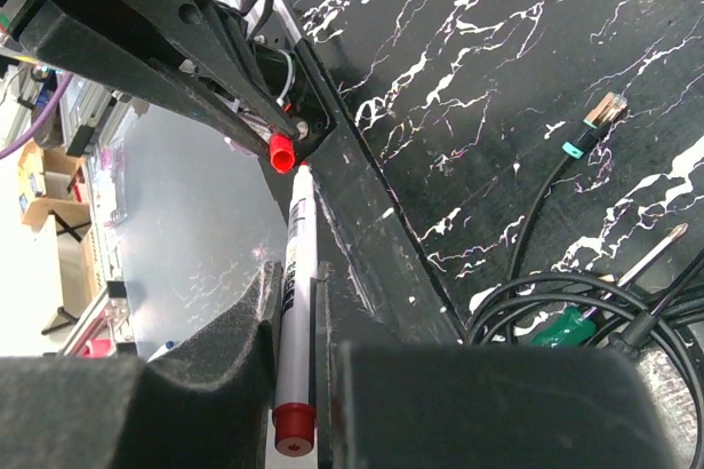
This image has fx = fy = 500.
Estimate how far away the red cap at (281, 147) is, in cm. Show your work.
Physical span ≈ 2.0 cm
Endpoints: (280, 133), (284, 173)
Span in pixels = √((284 − 280)² + (173 − 133)²) = 40 px
Depth = focal length × physical span / span in pixels = 500 × 2.0 / 40 = 25.0 cm
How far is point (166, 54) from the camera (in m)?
0.237
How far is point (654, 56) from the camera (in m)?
0.295
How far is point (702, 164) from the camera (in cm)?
27.2
